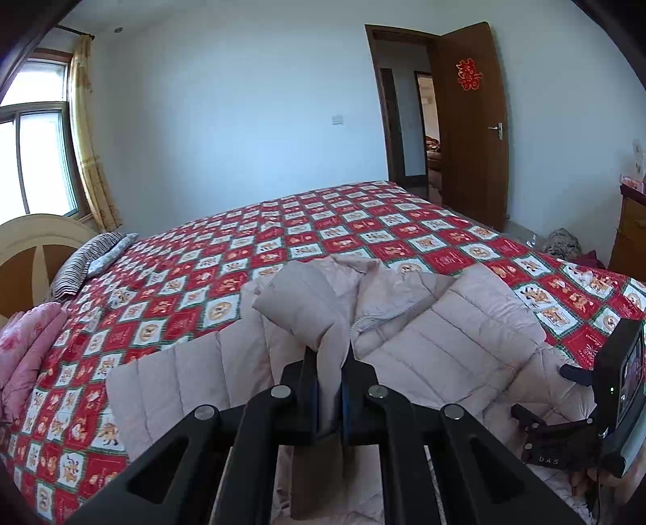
Farther one, the spot at (142,225) or the spot at (439,261)? Use a full sentence.
Between the spot at (142,225) and the spot at (439,261), the more distant from the lens is the spot at (142,225).
Please estimate how far the spot at (142,225) lies from the spot at (439,261). Use a full sentence.
The straight-line distance between the spot at (142,225) and the spot at (439,261) is 8.1 ft.
Can you tell me which is farther away, the spot at (288,162) or the spot at (393,206)? Use a full sentence.
As for the spot at (288,162) and the spot at (393,206), the farther away is the spot at (288,162).
How far away does the spot at (219,122) sit from the point where this was shot? Use a full sentence.
In this image, the depth of the spot at (219,122) is roughly 5.5 ft.
Taking depth into account, what's the distance between the spot at (393,206) and the spot at (314,167)? Use a full sentence.
The direct distance between the spot at (393,206) and the spot at (314,167) works out to 4.8 ft.
Work out how far the spot at (461,92) is from the camera's viewpoint. Use a full sentence.
The distance between the lens and the spot at (461,92) is 5.4 ft.
I'm wondering how far the spot at (219,122) is from the spot at (288,162). Reply in plain English.
Straight-line distance, the spot at (288,162) to the spot at (219,122): 2.4 ft.
